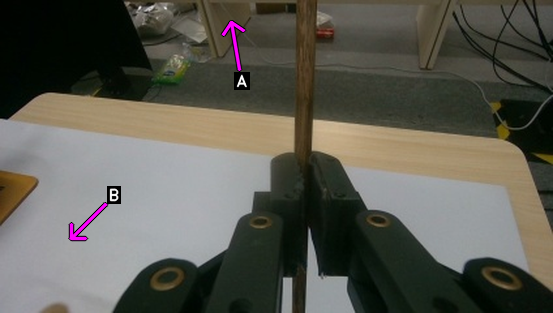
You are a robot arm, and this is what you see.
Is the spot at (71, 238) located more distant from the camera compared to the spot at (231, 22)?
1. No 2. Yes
1. No

